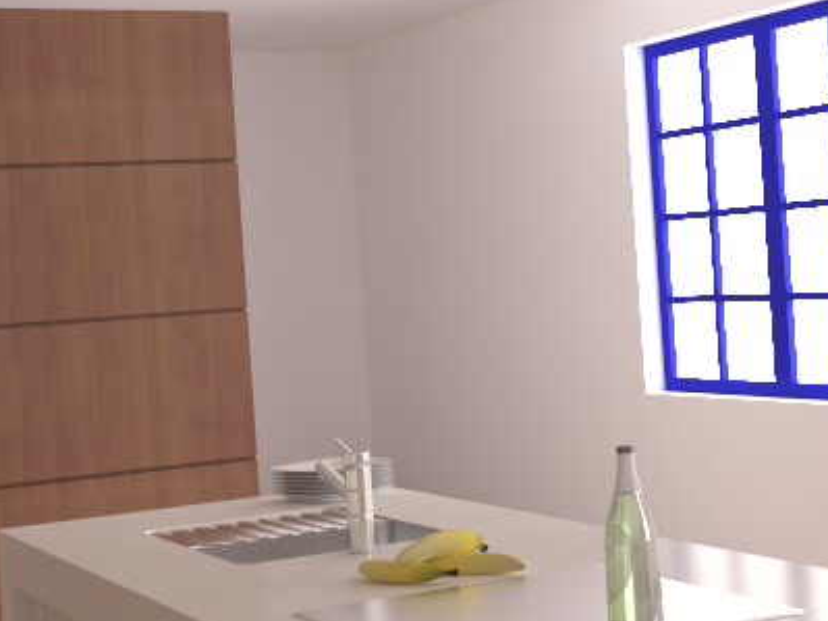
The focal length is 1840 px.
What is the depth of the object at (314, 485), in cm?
395.7
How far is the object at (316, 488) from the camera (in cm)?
395.7
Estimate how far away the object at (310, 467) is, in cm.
395.6
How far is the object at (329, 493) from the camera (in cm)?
395.7
